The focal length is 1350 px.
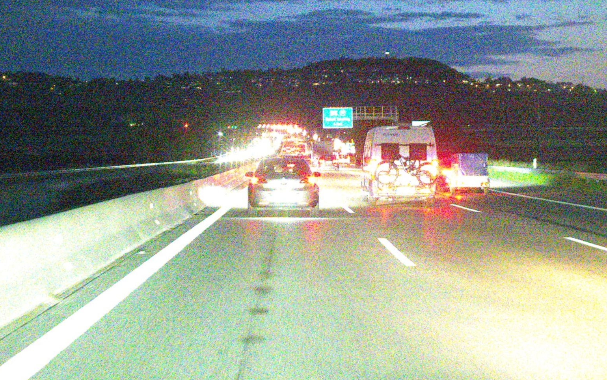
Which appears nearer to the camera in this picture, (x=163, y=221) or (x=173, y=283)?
(x=173, y=283)

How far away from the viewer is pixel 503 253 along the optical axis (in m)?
21.3

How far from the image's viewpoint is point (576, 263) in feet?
63.1

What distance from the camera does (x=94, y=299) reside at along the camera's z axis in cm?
1418

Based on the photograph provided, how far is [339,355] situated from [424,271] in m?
7.63

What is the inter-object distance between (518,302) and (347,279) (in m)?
2.88

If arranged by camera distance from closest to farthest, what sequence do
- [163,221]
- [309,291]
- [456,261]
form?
1. [309,291]
2. [456,261]
3. [163,221]

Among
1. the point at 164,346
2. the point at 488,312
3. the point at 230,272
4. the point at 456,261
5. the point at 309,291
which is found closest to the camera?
the point at 164,346

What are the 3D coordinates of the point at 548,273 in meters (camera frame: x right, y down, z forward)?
(3.22, 1.08, 17.73)

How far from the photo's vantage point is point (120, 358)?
10.1 meters

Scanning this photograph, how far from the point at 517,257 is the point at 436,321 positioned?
26.3ft

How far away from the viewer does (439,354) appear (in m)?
10.4

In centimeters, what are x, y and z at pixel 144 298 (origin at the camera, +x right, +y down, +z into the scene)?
(-168, 114, 1426)

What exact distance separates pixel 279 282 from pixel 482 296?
8.90 feet

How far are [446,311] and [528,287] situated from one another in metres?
2.66

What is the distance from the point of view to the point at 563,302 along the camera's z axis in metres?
14.2

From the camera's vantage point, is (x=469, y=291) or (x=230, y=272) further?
(x=230, y=272)

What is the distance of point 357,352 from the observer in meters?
10.5

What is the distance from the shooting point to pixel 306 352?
10516 millimetres

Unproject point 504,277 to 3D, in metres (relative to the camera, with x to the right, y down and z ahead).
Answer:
(2.55, 1.10, 17.12)

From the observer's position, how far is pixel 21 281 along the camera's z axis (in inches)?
502

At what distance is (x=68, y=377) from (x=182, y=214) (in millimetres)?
20025

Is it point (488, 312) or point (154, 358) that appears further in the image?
point (488, 312)
